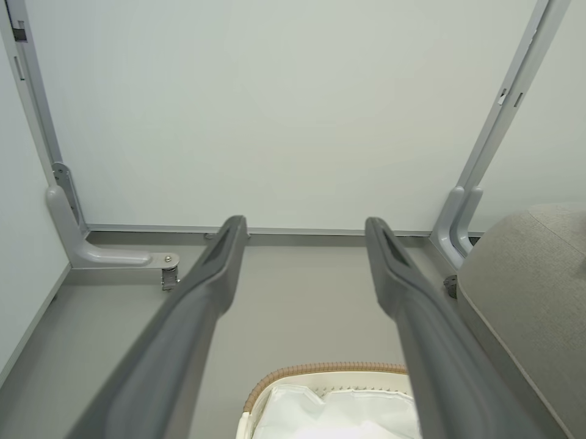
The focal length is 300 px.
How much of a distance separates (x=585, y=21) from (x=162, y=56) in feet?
2.955

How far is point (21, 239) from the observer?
0.454 m

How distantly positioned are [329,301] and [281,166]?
340 millimetres

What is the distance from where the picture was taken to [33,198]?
1.567ft

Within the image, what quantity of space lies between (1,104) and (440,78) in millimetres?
779

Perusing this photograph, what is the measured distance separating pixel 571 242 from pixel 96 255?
86.9cm

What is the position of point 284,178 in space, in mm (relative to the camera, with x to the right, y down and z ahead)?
(-20, -100, 712)

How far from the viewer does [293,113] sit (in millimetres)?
626

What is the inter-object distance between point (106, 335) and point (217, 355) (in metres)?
0.219

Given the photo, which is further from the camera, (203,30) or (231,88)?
(231,88)

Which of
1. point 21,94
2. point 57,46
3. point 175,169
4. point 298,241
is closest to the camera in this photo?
point 21,94

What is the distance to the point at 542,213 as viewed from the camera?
0.532m

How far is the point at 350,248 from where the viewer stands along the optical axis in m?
0.886

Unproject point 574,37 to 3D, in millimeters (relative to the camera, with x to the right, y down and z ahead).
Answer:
(637, -412, 613)

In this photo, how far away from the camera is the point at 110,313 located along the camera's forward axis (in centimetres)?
61.6

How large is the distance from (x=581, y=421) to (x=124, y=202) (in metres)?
0.918

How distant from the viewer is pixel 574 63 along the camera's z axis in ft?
2.127

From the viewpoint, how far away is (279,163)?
2.254ft

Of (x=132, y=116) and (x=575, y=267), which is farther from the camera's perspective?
(x=132, y=116)

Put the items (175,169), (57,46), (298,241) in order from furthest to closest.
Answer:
(298,241) > (175,169) > (57,46)

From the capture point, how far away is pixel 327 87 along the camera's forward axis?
1.985 feet

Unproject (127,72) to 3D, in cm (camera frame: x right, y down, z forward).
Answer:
(-30.5, -27.2, 53.5)

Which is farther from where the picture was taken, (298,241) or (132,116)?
(298,241)
